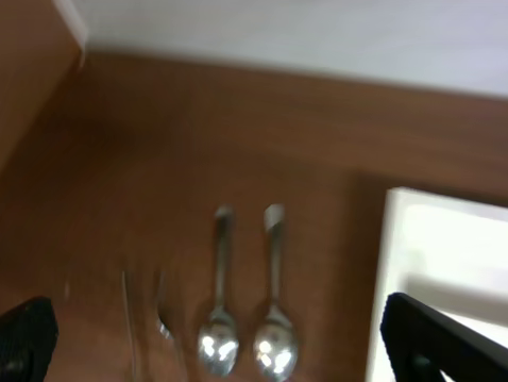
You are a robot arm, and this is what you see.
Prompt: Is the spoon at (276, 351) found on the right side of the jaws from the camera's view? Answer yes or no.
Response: yes

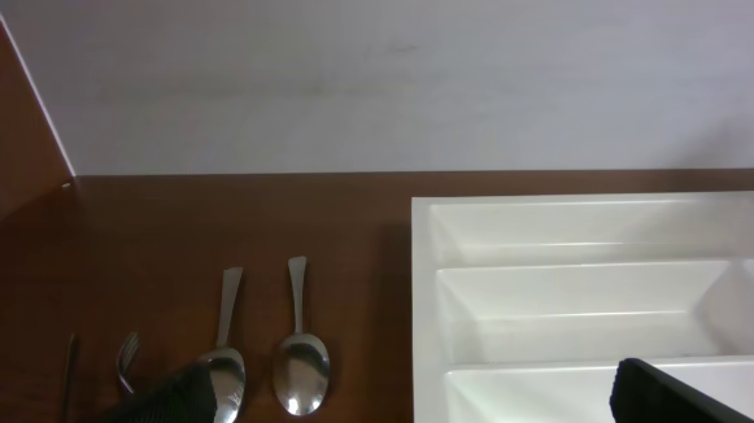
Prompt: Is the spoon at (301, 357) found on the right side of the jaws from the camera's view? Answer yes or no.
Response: no

